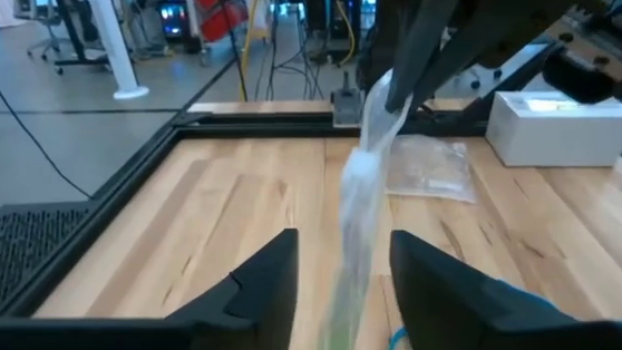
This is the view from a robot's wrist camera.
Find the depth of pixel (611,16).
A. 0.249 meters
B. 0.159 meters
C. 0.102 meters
B.
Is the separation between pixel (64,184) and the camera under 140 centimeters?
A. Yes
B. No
B.
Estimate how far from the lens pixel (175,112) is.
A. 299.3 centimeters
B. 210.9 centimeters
A.
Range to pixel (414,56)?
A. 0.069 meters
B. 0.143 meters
B.
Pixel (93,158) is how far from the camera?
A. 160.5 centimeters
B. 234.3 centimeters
B.
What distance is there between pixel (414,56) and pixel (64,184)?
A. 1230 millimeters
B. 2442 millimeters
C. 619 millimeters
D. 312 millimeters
B.
